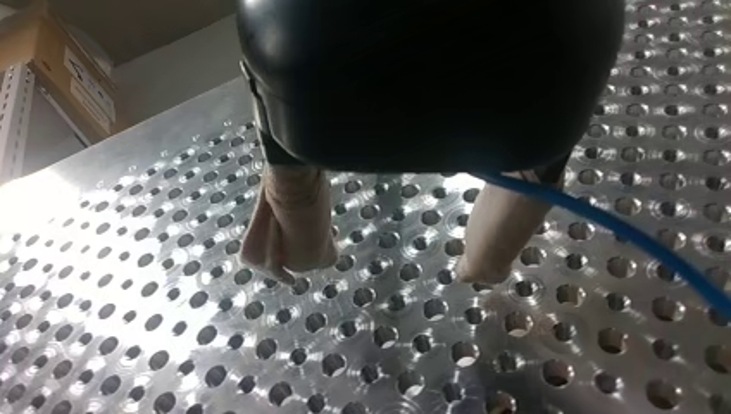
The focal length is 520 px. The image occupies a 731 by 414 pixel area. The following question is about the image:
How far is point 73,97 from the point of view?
1376 mm

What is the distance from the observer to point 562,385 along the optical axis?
15.5cm

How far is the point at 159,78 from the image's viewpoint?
6.727 feet

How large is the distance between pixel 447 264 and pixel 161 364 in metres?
0.116

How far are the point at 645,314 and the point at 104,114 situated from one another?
5.493 feet

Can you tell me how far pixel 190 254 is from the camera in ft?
0.787

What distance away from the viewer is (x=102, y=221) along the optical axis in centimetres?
27.7

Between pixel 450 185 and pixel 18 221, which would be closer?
pixel 450 185

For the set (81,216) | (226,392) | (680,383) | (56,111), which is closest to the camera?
(680,383)

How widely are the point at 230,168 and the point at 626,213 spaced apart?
7.50 inches

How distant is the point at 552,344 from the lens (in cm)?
16.4

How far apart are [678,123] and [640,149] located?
21 millimetres

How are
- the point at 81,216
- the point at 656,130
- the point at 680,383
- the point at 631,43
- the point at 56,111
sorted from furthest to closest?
the point at 56,111, the point at 81,216, the point at 631,43, the point at 656,130, the point at 680,383

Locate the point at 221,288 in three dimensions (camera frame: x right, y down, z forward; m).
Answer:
(-0.063, 0.028, 0.220)

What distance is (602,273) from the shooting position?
0.578ft

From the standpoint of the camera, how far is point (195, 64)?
2046 millimetres

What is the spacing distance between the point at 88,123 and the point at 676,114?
4.858 feet

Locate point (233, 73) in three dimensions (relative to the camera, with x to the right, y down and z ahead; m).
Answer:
(-0.499, -0.543, 1.901)

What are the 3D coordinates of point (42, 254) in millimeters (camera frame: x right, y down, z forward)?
(-170, 16, 271)

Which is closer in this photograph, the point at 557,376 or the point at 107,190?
the point at 557,376

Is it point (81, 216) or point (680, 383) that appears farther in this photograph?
point (81, 216)

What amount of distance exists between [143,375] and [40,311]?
0.079 meters

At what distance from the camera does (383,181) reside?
0.238 metres
